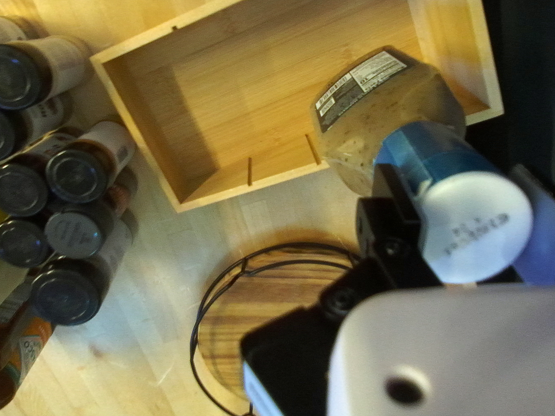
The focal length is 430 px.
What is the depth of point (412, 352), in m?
0.069
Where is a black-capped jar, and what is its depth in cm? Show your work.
Location: (75, 173)
Opposite edges: (73, 141), (110, 185)
Span in pixels = sqrt((110 - 73)^2 + (185 - 141)^2) = 57 px
Actual span ≈ 4.2 cm
Distance = focal length * actual span / span in pixels = 430 * 4.2 / 57 = 31.7 cm
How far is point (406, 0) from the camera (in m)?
0.386
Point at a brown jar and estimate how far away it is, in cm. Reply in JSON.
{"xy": [391, 107], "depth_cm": 20.8}
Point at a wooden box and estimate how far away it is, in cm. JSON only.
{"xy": [251, 87], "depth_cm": 40.5}
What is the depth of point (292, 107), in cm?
41.5
